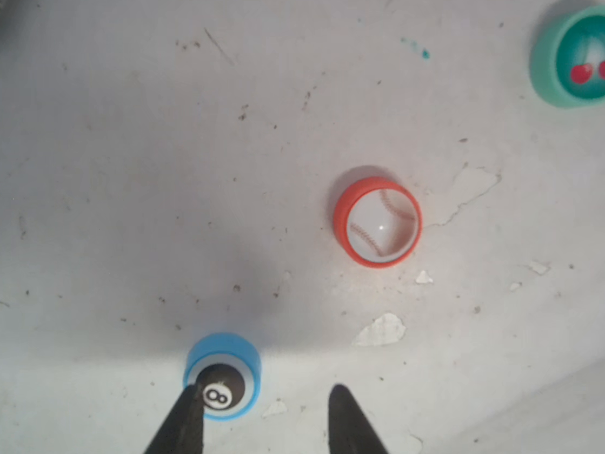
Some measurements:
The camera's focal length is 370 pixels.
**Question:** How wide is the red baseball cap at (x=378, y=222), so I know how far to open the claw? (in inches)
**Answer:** My estimate is 1.1 in.

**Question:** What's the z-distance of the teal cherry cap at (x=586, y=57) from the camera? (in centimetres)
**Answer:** Approximately 10.4 cm.

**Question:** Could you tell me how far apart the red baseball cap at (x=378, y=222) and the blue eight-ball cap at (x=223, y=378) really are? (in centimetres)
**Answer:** That's roughly 6.6 cm.

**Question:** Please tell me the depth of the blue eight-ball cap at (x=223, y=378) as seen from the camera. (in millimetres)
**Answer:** 115 mm, roughly.

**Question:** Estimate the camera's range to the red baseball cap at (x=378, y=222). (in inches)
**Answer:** Roughly 4.4 in from the viewpoint.

